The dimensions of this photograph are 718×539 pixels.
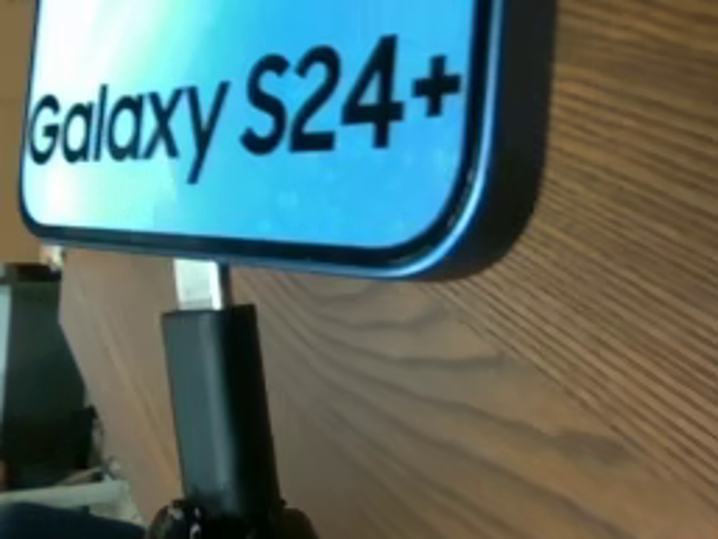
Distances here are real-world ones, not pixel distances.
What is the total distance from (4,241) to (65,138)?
0.734 metres

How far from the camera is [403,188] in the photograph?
82 millimetres

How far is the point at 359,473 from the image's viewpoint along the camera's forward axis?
336mm

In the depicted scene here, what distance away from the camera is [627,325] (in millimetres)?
222

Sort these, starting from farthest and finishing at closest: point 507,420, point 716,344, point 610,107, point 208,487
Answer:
point 507,420
point 610,107
point 716,344
point 208,487

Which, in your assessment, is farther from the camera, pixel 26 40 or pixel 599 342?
pixel 26 40

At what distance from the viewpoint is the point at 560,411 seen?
0.242 meters

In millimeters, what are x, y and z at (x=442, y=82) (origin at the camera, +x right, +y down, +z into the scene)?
(7, -17, 80)

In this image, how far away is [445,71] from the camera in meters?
0.080

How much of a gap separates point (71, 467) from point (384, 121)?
4540 mm

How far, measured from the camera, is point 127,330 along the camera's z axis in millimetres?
620

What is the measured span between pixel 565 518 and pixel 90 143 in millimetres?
169

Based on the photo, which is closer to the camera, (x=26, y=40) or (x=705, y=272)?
(x=705, y=272)

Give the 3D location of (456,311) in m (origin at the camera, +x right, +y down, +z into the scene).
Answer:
(0.029, 0.012, 0.282)

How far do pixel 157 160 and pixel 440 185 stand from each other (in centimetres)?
4.5

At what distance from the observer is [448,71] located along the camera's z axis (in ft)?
0.262

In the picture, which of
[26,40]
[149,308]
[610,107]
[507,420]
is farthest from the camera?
[26,40]

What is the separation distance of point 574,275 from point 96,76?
148mm

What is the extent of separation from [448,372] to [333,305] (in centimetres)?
7.7

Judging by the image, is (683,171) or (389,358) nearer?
(683,171)

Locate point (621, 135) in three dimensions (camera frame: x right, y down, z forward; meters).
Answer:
(0.062, -0.032, 0.222)

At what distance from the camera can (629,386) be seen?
0.222 m

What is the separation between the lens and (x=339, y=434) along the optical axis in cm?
34.9
